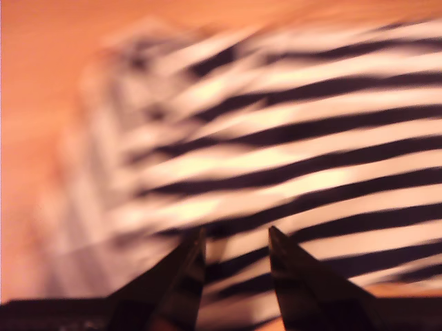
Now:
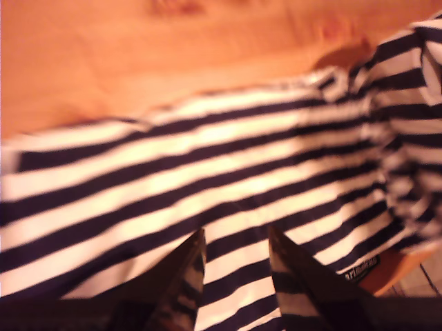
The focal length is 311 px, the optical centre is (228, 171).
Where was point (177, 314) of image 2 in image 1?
on the gripper
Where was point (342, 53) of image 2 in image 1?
out of view
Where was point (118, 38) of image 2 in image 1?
out of view
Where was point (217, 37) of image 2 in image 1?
out of view
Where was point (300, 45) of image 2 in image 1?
out of view
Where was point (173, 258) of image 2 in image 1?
on the gripper
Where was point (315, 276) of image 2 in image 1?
on the gripper
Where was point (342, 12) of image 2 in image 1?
out of view
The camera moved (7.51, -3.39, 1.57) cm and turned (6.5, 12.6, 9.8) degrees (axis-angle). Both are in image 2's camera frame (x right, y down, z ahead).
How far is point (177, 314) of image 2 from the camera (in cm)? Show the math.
Same point in image 1: it moves with the camera, so can't triangulate
Estimated depth ~ 9.2 cm
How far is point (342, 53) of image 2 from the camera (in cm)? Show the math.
Same point in image 1: out of view, so can't triangulate
Estimated depth ~ 31.4 cm
